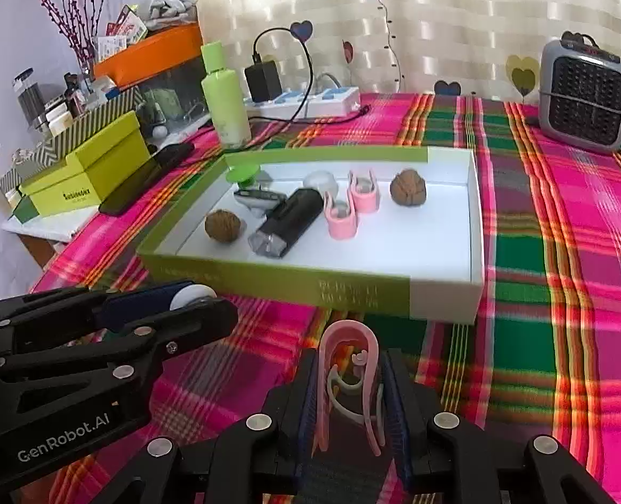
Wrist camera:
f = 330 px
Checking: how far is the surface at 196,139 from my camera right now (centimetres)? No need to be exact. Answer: Approximately 53 cm.
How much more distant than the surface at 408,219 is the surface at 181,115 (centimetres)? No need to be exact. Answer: Something like 36 cm.
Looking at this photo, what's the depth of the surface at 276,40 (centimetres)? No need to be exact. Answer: It's roughly 56 cm from the lens.
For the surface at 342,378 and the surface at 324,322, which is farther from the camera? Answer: The surface at 324,322 is the farther one.
